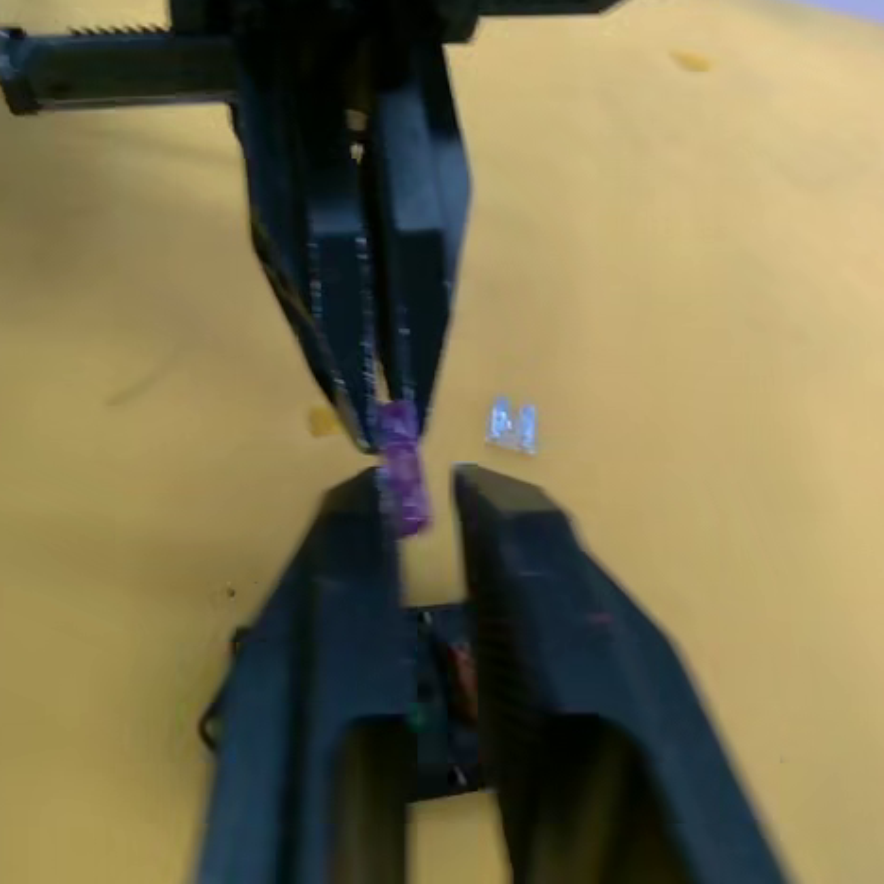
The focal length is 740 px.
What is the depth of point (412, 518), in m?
0.09
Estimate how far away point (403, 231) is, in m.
0.11
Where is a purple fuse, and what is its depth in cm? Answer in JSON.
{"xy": [403, 478], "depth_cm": 9.4}
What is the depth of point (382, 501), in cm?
8.6
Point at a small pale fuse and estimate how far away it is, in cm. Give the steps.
Pixel: (512, 422)
Edge pixels: (488, 419), (535, 430)
Size in the image = √((535 - 488)² + (430 - 419)²) = 48 px
True size ≈ 1.8 cm
Depth = focal length · true size / size in the image = 740 · 1.8 / 48 = 27.8 cm
